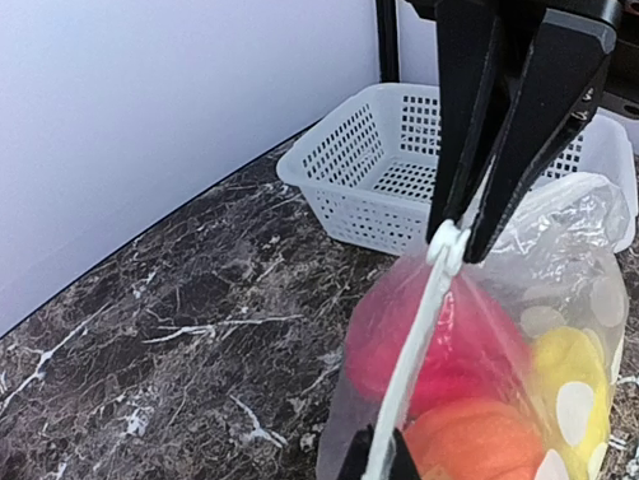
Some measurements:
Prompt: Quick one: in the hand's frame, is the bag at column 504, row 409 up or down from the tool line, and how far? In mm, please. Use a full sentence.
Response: The TCP, moving up or down in the end effector's frame to center on the bag at column 504, row 409, needs to go 38 mm down.

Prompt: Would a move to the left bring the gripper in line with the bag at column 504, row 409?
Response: no

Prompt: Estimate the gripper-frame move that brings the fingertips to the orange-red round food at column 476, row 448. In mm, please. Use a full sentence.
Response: The TCP reaches the orange-red round food at column 476, row 448 after a tool-frame translation of 34 mm right, 40 mm down and 26 mm forward.

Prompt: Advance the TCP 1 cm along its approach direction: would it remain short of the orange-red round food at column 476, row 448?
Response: yes

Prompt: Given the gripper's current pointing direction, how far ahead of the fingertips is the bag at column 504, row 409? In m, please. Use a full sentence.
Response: The fingertips would draw even with the bag at column 504, row 409 after a forward move of 0.041 m.

